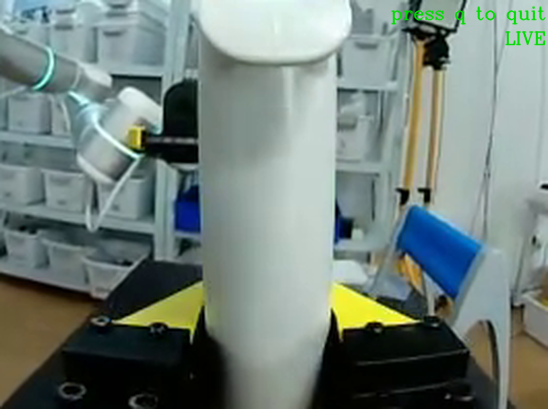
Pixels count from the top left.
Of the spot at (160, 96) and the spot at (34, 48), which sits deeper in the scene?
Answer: The spot at (160, 96)
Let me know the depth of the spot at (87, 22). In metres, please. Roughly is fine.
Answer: 2.1 m
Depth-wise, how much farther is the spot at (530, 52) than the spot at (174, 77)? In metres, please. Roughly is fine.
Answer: 0.5 m
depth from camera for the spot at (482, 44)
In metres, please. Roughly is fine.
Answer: 2.6 m
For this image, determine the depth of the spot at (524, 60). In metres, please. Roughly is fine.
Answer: 2.6 m
